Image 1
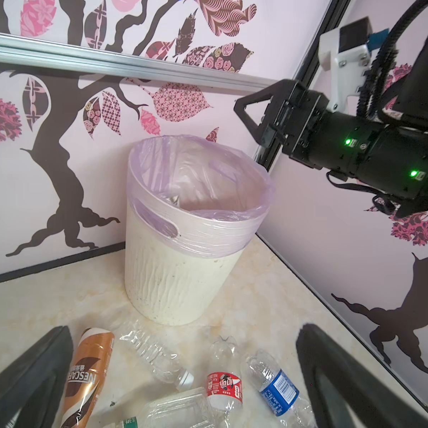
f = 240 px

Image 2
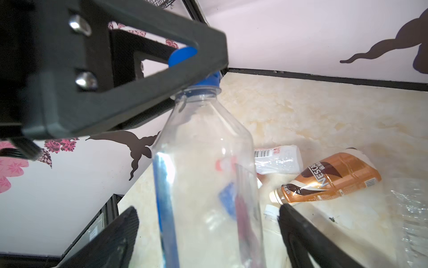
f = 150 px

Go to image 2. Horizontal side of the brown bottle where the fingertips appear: left
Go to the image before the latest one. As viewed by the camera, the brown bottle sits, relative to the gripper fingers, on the left.
